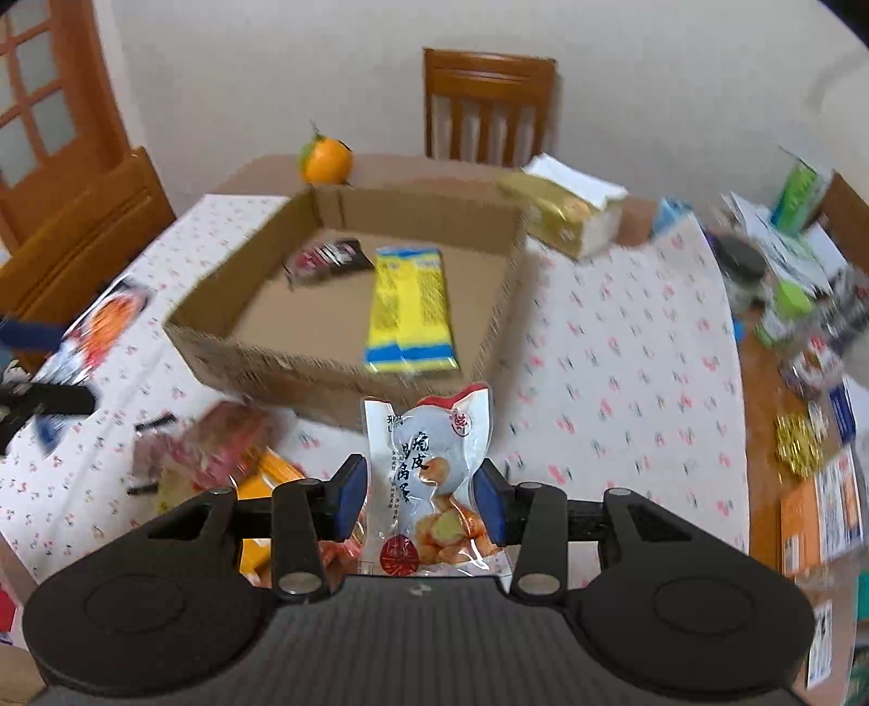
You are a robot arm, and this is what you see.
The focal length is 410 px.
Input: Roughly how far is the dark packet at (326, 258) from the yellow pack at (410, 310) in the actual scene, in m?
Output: distance from the dark packet at (326, 258) to the yellow pack at (410, 310) is roughly 0.122 m
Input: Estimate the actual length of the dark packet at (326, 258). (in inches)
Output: In real life, the dark packet at (326, 258) is about 3.4 in long.
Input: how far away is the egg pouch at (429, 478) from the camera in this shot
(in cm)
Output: The camera sees the egg pouch at (429, 478) at a depth of 13.4 cm.
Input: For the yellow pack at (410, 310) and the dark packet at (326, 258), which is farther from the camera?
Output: Comparing how far the yellow pack at (410, 310) and the dark packet at (326, 258) are from the camera, the farther is the dark packet.
